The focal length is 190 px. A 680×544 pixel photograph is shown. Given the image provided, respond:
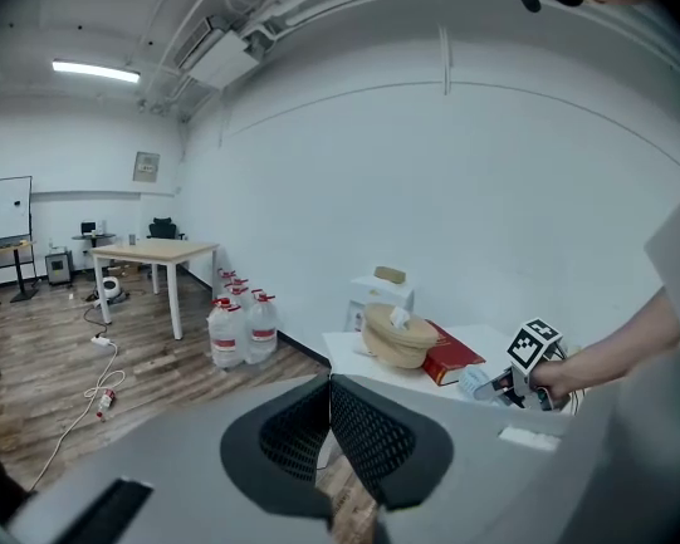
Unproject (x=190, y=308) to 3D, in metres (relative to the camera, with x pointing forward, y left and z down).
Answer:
(1.924, 1.817, 0.433)

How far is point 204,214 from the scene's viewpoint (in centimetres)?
239.0

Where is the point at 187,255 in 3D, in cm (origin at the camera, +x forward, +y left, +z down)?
(141.5, 134.9, -15.6)

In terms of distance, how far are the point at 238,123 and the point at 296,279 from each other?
2.149 m

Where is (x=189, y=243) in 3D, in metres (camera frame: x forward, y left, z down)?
(1.969, 1.860, -0.374)

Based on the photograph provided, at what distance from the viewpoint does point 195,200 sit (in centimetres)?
254.5

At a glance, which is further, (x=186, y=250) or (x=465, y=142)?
(x=186, y=250)

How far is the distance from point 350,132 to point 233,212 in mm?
1559

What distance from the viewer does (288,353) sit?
1597mm

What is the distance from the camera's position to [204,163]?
234.7 cm

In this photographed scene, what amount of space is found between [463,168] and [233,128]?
261.8 cm

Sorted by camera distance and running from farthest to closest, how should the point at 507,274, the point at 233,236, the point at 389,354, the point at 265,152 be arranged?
1. the point at 233,236
2. the point at 265,152
3. the point at 507,274
4. the point at 389,354

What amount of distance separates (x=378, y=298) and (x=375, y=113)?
1242mm

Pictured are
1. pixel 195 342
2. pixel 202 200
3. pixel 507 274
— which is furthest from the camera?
pixel 202 200

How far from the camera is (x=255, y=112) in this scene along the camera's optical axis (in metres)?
1.689

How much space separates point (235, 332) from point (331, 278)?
839mm

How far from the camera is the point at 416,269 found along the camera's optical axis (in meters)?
1.097

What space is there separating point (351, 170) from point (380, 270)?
0.741 meters

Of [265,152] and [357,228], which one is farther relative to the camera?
[265,152]

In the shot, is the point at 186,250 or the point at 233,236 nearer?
the point at 186,250

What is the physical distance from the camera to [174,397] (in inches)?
32.74

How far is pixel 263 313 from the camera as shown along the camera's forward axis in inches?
57.21

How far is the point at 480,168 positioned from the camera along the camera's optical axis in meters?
0.851
